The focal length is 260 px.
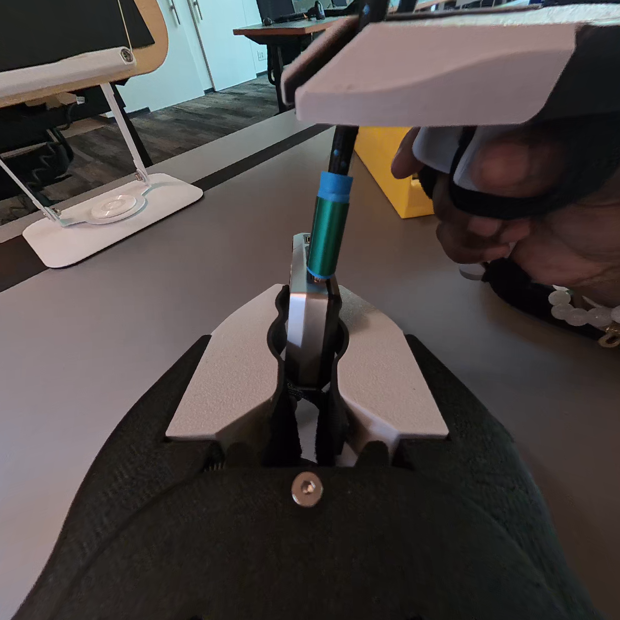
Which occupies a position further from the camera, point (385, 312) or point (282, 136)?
point (282, 136)

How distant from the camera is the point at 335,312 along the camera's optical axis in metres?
0.091

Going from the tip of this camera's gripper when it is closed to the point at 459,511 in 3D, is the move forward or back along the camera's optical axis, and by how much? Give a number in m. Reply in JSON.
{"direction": "back", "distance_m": 0.097}

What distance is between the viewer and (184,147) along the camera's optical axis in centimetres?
265.9

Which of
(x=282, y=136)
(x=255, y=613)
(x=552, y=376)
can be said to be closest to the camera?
(x=255, y=613)

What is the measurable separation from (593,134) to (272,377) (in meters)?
0.106

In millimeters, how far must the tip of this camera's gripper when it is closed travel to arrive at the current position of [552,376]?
187

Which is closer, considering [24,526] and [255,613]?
[255,613]

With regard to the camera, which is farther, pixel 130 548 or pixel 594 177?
pixel 594 177

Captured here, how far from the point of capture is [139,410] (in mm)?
68

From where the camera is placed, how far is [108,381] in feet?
0.700

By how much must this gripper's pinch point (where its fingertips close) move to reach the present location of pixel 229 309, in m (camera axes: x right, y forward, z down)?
(-0.078, 0.110, 0.009)

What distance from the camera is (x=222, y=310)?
0.253 m

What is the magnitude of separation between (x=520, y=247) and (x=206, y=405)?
16.3cm

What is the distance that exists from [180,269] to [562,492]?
36.0cm

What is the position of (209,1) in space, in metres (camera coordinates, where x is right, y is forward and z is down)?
(-1.385, 3.570, -4.240)

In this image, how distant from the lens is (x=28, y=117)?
1.139 metres

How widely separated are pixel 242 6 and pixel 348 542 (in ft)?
19.923

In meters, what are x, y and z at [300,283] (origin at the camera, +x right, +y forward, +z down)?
(-0.004, 0.096, -0.010)

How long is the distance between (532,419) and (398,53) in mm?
210

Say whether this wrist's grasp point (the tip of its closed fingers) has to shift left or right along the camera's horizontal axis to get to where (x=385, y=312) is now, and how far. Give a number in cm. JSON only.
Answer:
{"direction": "right", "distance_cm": 6.9}

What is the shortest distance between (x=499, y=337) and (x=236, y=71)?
227.03 inches

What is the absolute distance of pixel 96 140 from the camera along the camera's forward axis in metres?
3.107

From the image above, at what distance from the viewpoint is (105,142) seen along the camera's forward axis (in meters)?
2.994

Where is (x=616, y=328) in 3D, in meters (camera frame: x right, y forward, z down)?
(0.216, 0.184, 0.013)

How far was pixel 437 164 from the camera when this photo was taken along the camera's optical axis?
0.341 feet

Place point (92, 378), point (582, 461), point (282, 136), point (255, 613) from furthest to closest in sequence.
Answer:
point (282, 136) → point (92, 378) → point (582, 461) → point (255, 613)
